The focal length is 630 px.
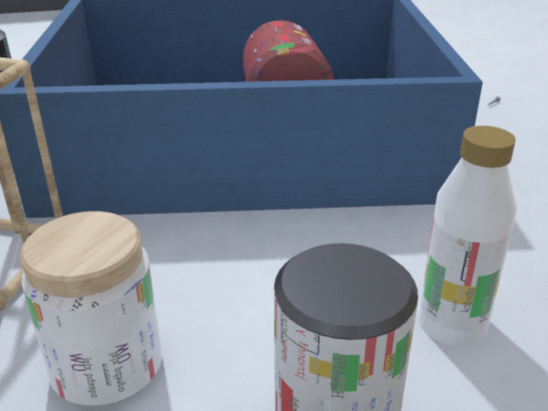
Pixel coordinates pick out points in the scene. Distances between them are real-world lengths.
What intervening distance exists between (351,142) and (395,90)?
57mm

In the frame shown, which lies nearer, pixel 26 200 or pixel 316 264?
pixel 316 264

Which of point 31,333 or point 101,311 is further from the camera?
point 31,333

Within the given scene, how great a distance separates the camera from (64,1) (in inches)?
44.68

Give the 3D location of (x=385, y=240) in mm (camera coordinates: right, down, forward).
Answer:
(96, 30, 541)

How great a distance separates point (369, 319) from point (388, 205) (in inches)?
11.72

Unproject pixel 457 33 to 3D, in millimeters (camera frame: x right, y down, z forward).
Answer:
(296, -279, 1019)

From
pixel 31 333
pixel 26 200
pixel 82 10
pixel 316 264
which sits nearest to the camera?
pixel 316 264

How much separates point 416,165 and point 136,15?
0.404m

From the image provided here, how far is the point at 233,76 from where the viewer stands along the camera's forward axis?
0.811m

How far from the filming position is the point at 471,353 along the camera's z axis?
0.430 meters

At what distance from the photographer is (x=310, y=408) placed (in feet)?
1.079

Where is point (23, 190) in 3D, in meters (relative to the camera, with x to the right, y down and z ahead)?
(-0.221, -0.013, 0.557)

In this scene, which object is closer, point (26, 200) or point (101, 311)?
point (101, 311)

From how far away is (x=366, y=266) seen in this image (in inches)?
13.15

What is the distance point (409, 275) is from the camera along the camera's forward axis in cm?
33.1

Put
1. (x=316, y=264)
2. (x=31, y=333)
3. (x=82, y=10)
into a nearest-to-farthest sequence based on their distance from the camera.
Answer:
(x=316, y=264) < (x=31, y=333) < (x=82, y=10)

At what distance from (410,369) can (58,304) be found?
0.745ft

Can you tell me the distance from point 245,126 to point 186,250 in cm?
11.6

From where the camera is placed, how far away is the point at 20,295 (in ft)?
1.585

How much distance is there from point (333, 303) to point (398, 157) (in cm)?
27.8

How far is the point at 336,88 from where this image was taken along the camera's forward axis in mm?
521

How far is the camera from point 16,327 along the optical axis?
45.4cm
